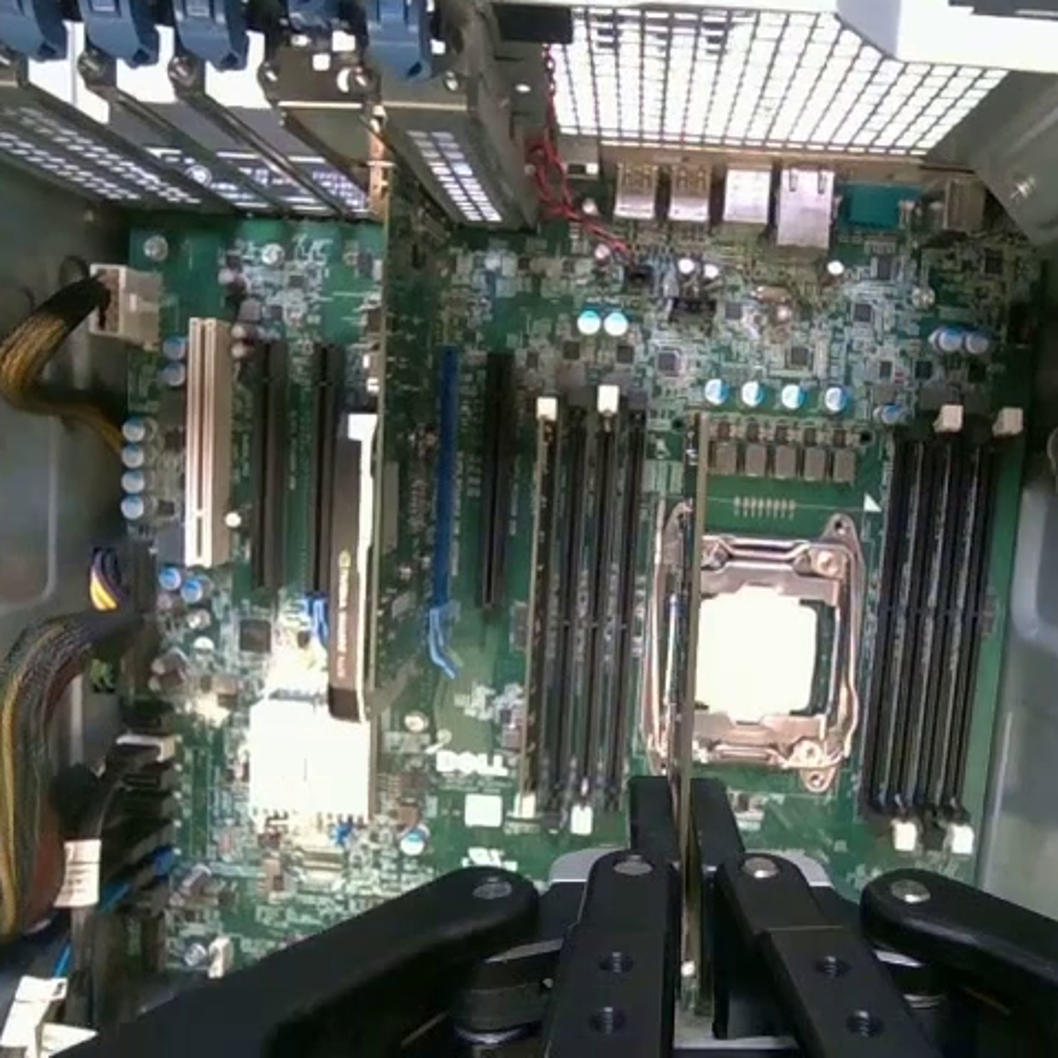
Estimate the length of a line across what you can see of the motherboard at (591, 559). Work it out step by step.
True size ≈ 30.7 cm
Edge pixels: (156, 580), (1012, 539)
Size in the image = √((1012 - 156)² + (580 - 539)²) = 857 px
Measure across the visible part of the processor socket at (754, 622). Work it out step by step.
True size ≈ 8.2 cm
Edge pixels: (746, 764), (759, 539)
Size in the image = √((759 - 746)² + (764 - 539)²) = 225 px
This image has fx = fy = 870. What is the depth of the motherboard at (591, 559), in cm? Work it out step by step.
Depth = focal length × true size / size in the image = 870 × 30.7 / 857 = 31.2 cm
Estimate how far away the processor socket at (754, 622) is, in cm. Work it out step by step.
Depth = focal length × true size / size in the image = 870 × 8.2 / 225 = 31.7 cm
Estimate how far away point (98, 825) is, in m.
0.280
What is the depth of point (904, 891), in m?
0.101
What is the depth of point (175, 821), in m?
0.326
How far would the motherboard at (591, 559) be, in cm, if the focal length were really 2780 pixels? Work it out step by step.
Depth = focal length × true size / size in the image = 2780 × 30.7 / 857 = 99.6 cm
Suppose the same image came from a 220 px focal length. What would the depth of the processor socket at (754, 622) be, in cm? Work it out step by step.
Depth = focal length × true size / size in the image = 220 × 8.2 / 225 = 8.0 cm
